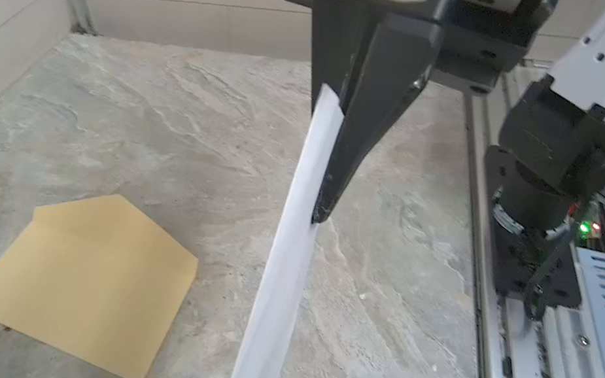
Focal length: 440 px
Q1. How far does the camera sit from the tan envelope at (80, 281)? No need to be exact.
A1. The distance from the camera to the tan envelope at (80, 281) is 18 in.

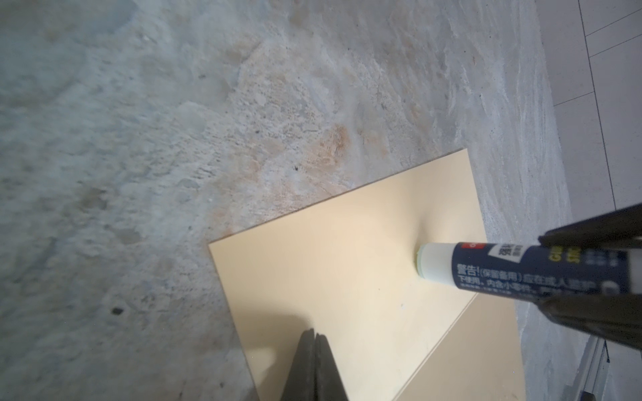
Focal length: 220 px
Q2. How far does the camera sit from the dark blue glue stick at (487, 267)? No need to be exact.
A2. The distance from the camera to the dark blue glue stick at (487, 267) is 4 in.

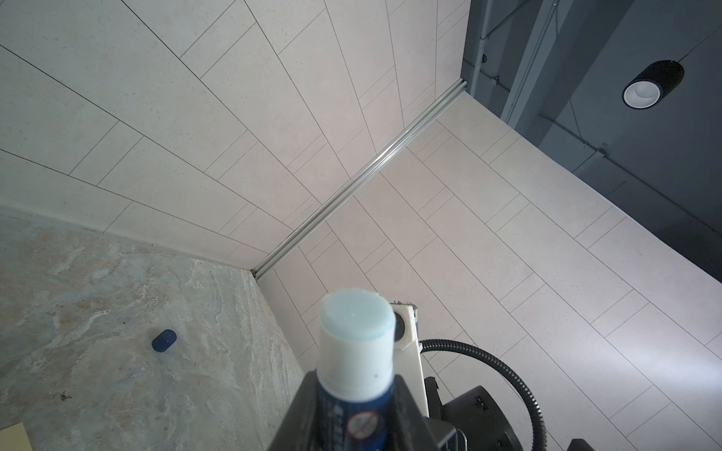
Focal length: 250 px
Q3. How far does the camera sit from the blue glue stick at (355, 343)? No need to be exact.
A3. The distance from the camera to the blue glue stick at (355, 343) is 3 in.

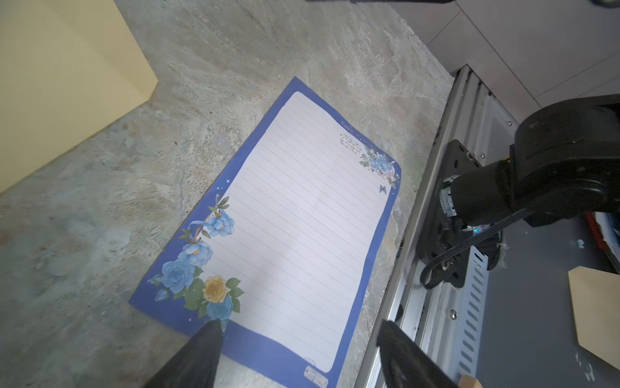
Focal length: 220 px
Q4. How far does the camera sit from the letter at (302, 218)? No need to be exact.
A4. The distance from the camera to the letter at (302, 218) is 8 in.

